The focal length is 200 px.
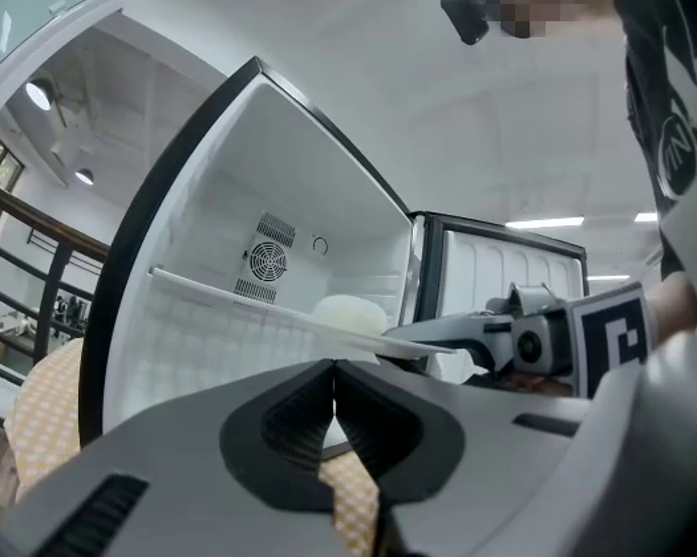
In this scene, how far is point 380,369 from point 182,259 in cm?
33.9

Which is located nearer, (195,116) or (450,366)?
(195,116)

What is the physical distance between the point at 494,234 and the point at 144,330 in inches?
25.61

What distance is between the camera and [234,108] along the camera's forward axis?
0.136 meters

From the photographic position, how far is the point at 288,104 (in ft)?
0.605

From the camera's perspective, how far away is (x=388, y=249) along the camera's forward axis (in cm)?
41.9

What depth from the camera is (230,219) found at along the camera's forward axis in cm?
32.4

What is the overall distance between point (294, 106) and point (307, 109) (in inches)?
0.73

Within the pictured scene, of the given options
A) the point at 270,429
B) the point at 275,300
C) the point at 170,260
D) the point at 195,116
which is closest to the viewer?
the point at 270,429

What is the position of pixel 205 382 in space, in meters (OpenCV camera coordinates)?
(-0.250, 0.192, 0.287)

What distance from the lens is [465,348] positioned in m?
0.151

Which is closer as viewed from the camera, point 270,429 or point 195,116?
point 270,429

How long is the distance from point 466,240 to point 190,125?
45.1cm

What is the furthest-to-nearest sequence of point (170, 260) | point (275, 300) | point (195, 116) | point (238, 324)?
1. point (275, 300)
2. point (238, 324)
3. point (170, 260)
4. point (195, 116)

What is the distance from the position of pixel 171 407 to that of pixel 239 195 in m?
0.380

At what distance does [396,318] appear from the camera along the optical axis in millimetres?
363

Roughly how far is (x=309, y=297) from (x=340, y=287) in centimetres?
7.7

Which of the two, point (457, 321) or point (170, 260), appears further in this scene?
point (170, 260)

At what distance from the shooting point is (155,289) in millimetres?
235

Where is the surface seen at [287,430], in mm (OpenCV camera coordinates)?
(-23, 61, 68)

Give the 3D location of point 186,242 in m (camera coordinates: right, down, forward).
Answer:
(-0.267, -0.058, 0.268)

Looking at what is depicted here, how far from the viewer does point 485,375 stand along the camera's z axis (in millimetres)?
148

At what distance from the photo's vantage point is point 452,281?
352 millimetres
